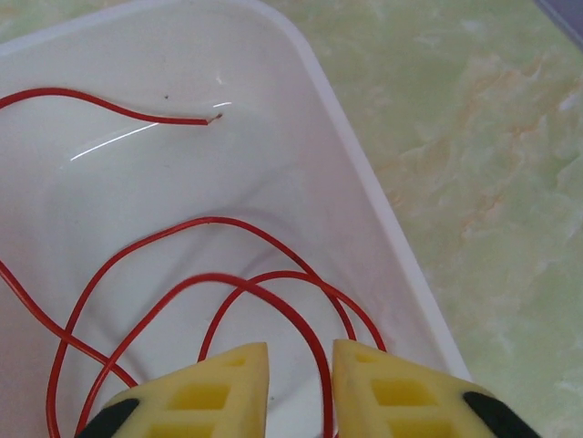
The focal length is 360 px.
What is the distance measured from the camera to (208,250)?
0.580 ft

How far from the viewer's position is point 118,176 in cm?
18.6

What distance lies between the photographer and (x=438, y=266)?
0.578ft

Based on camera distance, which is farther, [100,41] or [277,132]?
[277,132]

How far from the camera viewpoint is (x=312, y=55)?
0.13m

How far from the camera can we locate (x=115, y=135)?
0.19m

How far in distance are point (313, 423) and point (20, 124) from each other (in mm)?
189

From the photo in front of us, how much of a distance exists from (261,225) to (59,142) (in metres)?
0.11

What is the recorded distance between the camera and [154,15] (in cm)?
14.3

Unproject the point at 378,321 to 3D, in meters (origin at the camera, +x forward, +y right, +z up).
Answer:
(0.165, 0.039, -0.048)

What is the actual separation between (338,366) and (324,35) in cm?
19.5

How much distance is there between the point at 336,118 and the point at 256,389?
91 millimetres

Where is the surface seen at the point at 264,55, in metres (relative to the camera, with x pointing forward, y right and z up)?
(0.151, -0.013, 0.070)

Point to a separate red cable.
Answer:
(229,278)

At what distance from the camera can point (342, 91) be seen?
202mm

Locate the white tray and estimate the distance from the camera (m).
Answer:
(364, 182), 0.120 m

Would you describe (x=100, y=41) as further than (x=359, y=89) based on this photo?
No

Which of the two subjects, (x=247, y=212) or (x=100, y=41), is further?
(x=247, y=212)

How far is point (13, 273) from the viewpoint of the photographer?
0.521ft
